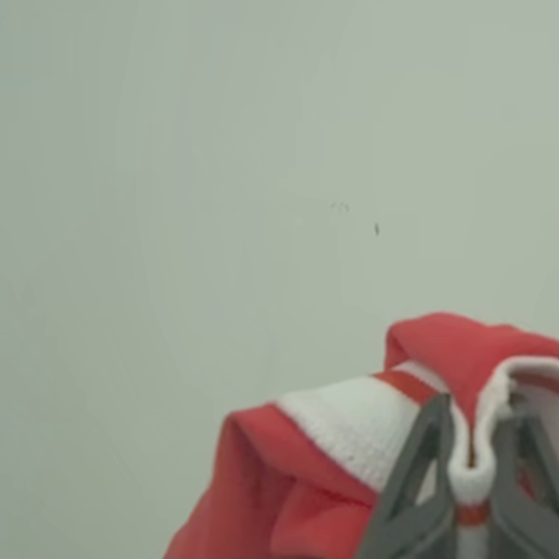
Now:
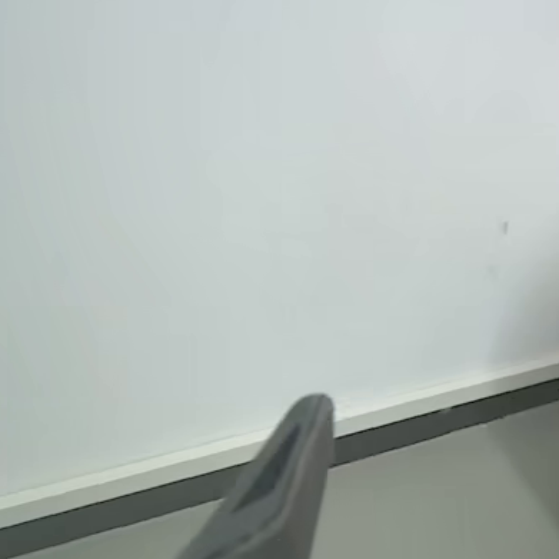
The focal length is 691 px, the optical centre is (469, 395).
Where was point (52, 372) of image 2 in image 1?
out of view
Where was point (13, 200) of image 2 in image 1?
[59, 545]
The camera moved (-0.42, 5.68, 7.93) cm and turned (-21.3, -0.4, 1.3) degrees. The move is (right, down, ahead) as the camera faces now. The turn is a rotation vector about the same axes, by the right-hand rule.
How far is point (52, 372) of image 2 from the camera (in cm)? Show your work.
In image 1: out of view, so can't triangulate
Depth by eye ~ 54.1 cm
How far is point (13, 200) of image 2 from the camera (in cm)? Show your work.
In image 1: (59, 545)
Lens distortion: too large to triangulate
Depth by eye ~ 45.9 cm
